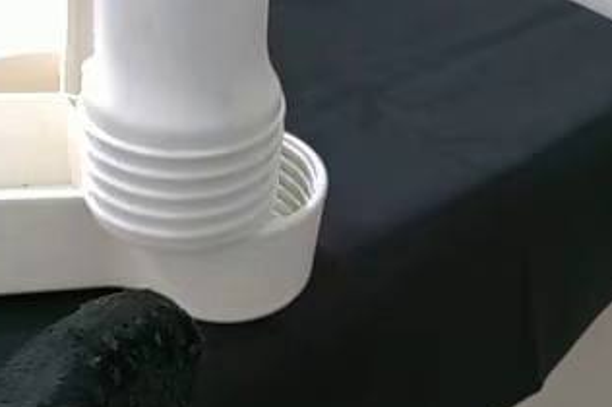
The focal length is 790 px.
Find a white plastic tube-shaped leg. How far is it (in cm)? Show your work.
Position in the image: (181, 105)
Endpoints: (97, 15), (266, 15)
Apparent span = 266 - 97 = 169 px
True span ~ 4.5 cm
Depth = focal length * true span / apparent span = 790 * 4.5 / 169 = 21.0 cm
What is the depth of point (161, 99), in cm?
21.3
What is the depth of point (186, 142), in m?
0.217
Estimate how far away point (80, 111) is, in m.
0.225
